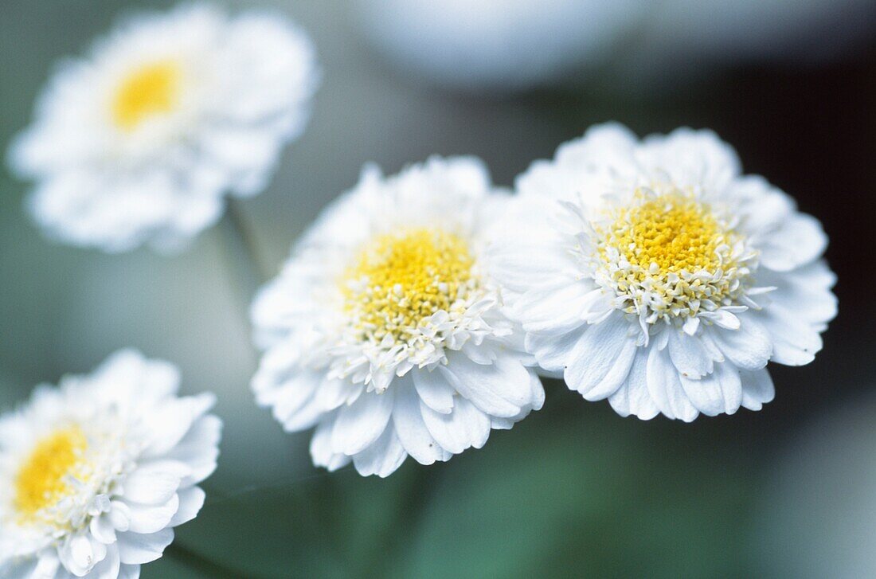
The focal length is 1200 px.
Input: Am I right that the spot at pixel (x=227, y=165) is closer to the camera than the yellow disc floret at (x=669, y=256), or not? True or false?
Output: False.
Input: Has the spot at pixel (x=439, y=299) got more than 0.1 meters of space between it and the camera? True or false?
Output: False.
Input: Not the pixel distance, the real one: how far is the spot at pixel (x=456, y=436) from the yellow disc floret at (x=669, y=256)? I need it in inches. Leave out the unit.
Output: 0.7
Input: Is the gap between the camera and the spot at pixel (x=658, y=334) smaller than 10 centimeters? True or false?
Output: True.
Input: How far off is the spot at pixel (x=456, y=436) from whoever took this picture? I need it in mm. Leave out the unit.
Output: 75
